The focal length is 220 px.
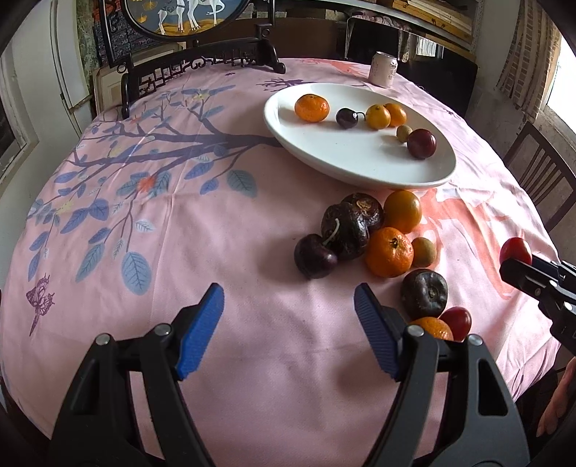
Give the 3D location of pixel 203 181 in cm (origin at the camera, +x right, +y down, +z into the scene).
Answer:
(-8.5, -5.2, 21.0)

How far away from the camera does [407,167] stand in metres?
0.232

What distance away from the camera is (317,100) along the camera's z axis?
0.807 ft

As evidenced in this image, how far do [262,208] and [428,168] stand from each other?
20.9 cm

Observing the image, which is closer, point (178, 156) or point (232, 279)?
point (232, 279)

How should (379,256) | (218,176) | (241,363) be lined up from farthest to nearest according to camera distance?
1. (218,176)
2. (379,256)
3. (241,363)

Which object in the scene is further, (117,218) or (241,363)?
(117,218)

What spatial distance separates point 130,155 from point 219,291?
10.39 inches

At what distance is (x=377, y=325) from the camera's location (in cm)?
8.5

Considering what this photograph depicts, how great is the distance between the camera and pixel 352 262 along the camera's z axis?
0.166 meters

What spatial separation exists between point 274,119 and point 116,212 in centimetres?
20.8

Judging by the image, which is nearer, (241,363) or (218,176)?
(241,363)

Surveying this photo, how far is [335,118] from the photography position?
26.3 centimetres

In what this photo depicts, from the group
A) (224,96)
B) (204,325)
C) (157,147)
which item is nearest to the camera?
(204,325)

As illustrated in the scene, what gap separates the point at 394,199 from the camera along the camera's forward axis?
0.172 meters

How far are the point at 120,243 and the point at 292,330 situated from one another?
0.167m

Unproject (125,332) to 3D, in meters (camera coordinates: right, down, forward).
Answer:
(-0.120, 0.075, 0.121)

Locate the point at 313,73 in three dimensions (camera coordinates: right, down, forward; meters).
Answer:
(0.063, -0.393, 0.444)

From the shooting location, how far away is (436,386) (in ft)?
0.349

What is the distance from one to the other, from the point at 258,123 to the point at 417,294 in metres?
0.267

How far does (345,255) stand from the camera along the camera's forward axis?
0.485 ft

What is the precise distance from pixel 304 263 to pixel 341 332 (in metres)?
0.054

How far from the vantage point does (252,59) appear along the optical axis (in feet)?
1.450
